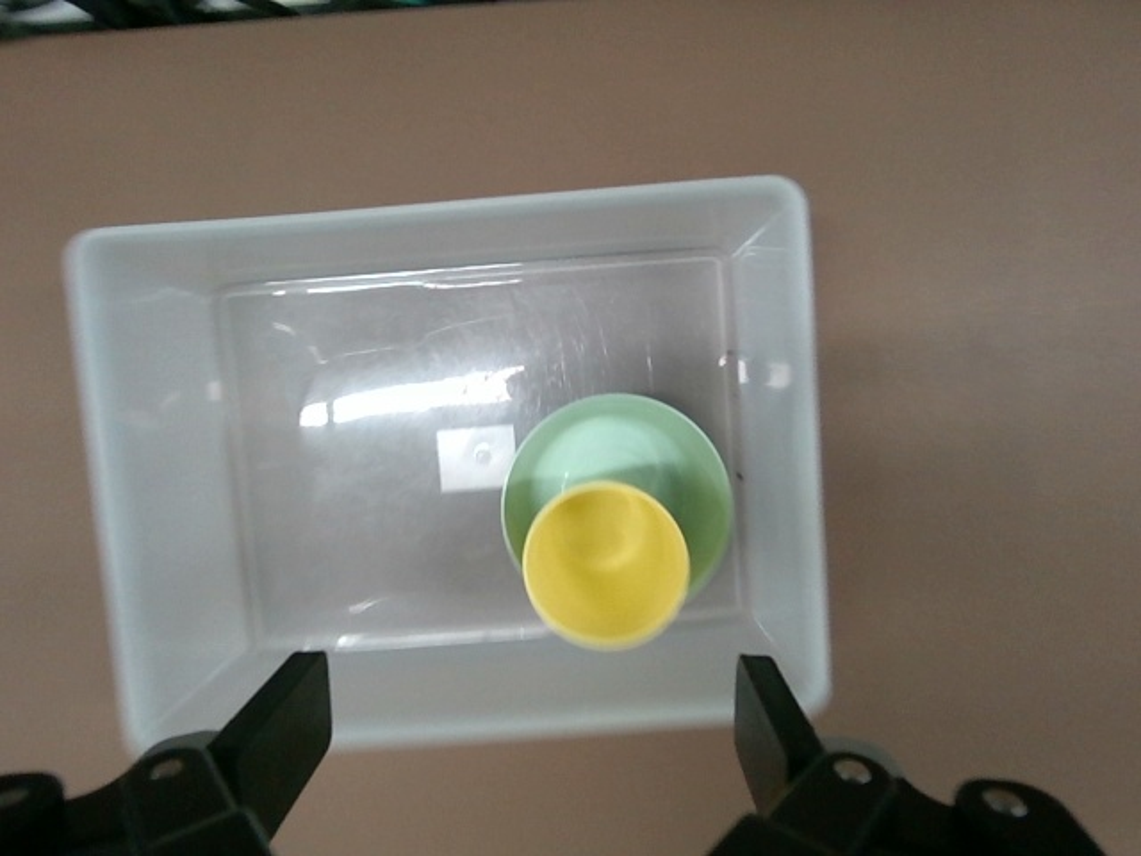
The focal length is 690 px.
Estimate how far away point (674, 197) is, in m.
0.299
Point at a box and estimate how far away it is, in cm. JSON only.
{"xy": [154, 444], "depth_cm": 34.2}
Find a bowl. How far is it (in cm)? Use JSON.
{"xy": [642, 444], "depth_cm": 37.6}
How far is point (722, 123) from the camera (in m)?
0.390
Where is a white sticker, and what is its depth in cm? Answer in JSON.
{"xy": [475, 460], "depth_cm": 40.3}
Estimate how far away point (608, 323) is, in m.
0.398
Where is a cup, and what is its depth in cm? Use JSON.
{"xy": [605, 566], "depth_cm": 35.5}
